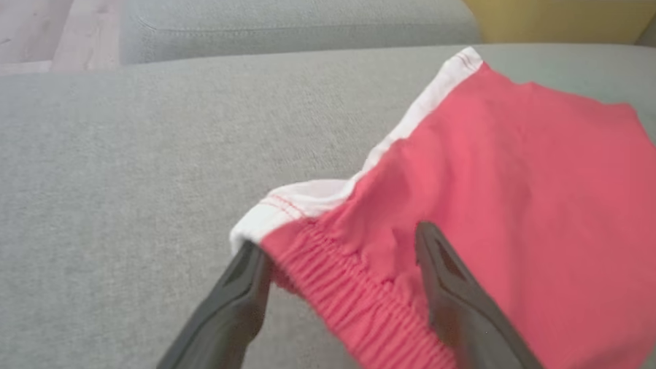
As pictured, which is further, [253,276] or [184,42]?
[184,42]

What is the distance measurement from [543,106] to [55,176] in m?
0.329

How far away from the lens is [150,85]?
0.284 m

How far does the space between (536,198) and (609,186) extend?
52 mm

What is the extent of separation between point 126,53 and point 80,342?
0.455m

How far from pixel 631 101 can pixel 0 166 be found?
0.501 meters

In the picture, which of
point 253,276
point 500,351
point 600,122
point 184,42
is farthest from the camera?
point 184,42

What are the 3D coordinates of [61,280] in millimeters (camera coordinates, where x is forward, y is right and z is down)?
(159, -120, 43)

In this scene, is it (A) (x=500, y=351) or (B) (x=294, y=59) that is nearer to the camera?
(A) (x=500, y=351)

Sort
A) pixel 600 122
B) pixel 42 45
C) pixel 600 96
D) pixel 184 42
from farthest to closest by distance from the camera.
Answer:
pixel 42 45 → pixel 184 42 → pixel 600 96 → pixel 600 122

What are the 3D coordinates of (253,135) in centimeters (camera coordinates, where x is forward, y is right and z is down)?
(24.0, -4.9, -3.2)

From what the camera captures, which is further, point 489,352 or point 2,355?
point 2,355

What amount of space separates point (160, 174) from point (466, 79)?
240 mm

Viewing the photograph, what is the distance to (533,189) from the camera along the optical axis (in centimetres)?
19.5

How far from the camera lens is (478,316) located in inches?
2.78

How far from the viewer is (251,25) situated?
18.64 inches

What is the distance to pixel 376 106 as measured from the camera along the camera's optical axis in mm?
275

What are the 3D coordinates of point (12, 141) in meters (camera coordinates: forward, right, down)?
(0.226, -0.198, -0.027)

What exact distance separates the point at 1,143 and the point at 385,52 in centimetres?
32.0

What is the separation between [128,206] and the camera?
7.49 inches

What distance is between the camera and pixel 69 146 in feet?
0.733

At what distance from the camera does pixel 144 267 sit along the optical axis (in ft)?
0.545

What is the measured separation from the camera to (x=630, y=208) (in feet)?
0.608
